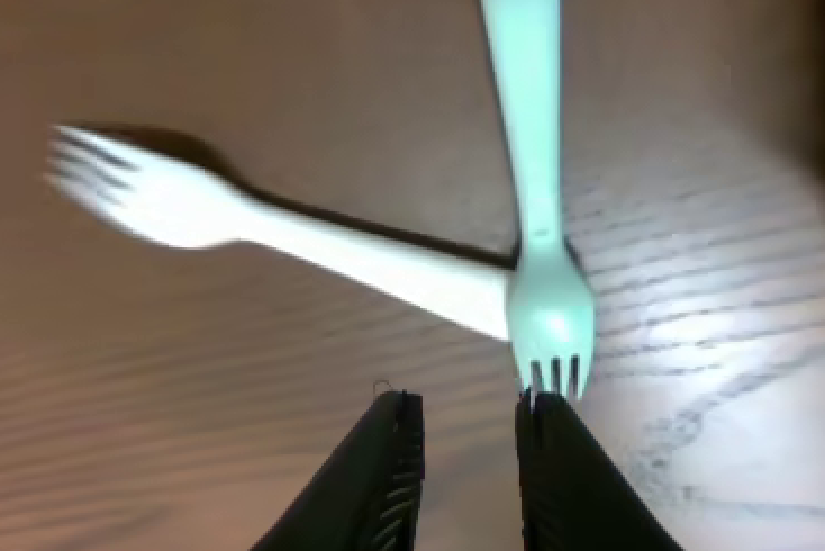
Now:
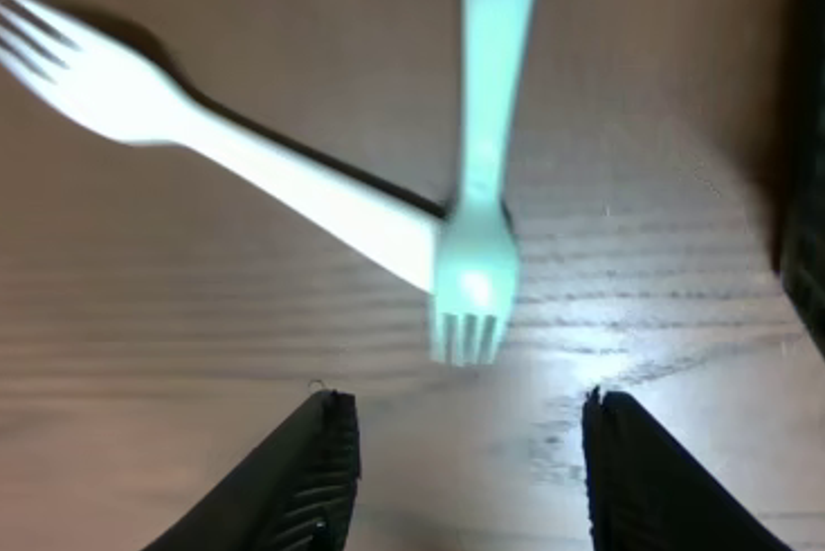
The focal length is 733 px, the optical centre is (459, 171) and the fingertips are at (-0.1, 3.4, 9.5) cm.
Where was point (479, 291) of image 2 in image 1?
[559, 332]
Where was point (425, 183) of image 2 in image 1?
[488, 236]
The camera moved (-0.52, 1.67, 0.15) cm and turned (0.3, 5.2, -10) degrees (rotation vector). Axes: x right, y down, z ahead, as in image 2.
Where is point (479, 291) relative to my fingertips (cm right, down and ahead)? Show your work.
Match in image 1: (559, 332)
Lens distortion: small
Corrected for the turn = (559, 332) rotated by (-0.3, -5.2, 10) degrees = (463, 344)
Disparity in y = 344 - 291 = 53 px
Pixels from centre = 344 - 171 = 173 px
Depth = (focal length * move down - pixels from centre * move ahead) / disparity = (733 * 1.67 - 173 * 0.15) / 53 = (1224.11 - 25.95) / 53 = 1198.16 / 53 = 22.6 cm
Right of the camera = (x - centre x) * depth / focal length = (479 - 459) * 22.6 / 733 = 0.6 cm
Down from the camera = (y - centre y) * depth / focal length = (291 - 171) * 22.6 / 733 = 3.7 cm
Offset = (right, down, depth) - fingertips = (0.6, 3.7, 22.6) - (-0.1, 3.4, 9.5) = (0.7, 0.3, 13.1) cm
Would closing now pinch that exact spot? no
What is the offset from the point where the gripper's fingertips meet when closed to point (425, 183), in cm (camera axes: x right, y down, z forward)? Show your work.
Match in image 1: (488, 236)
Lens distortion: small
Corrected for the turn = (488, 236) rotated by (-0.3, -5.2, 10) degrees = (410, 238)
Disparity in y = 238 - 183 = 55 px
Pixels from centre = 238 - 171 = 67 px
Depth = (focal length * move down - pixels from centre * move ahead) / disparity = (733 * 1.67 - 67 * 0.15) / 55 = (1224.11 - 10.05) / 55 = 1214.06 / 55 = 22.1 cm
Right of the camera = (x - centre x) * depth / focal length = (425 - 459) * 22.1 / 733 = -1.0 cm
Down from the camera = (y - centre y) * depth / focal length = (183 - 171) * 22.1 / 733 = 0.4 cm
Offset = (right, down, depth) - fingertips = (-1.0, 0.4, 22.1) - (-0.1, 3.4, 9.5) = (-0.9, -3.0, 12.6) cm
Would closing now pinch that exact spot? no
